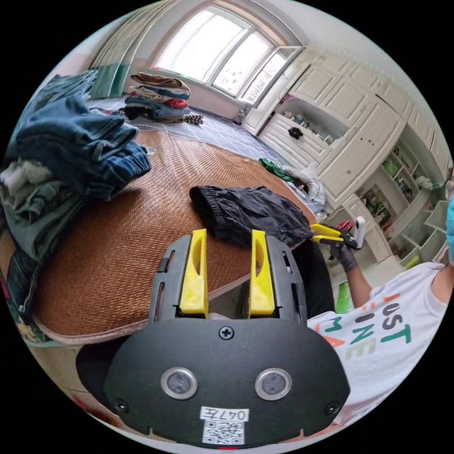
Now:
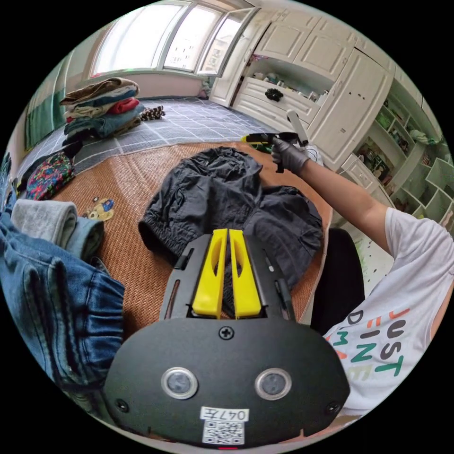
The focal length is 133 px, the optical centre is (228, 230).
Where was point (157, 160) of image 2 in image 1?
[189, 146]
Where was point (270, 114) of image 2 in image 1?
[288, 149]
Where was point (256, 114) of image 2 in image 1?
[276, 147]
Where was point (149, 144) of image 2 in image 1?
[186, 135]
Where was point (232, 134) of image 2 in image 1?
[249, 154]
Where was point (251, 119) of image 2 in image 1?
[271, 150]
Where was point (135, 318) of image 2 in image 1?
[140, 191]
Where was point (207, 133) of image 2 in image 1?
[230, 146]
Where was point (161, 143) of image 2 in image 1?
[195, 138]
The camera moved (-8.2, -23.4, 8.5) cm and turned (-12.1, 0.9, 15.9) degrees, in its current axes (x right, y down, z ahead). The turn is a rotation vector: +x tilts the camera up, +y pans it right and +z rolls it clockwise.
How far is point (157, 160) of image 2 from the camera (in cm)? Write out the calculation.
Match in image 1: (189, 146)
Lens distortion: too large to triangulate
Depth ≈ 42.9 cm
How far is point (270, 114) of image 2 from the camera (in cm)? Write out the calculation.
Match in image 1: (288, 149)
Lens distortion: too large to triangulate
Depth ≈ 134.3 cm
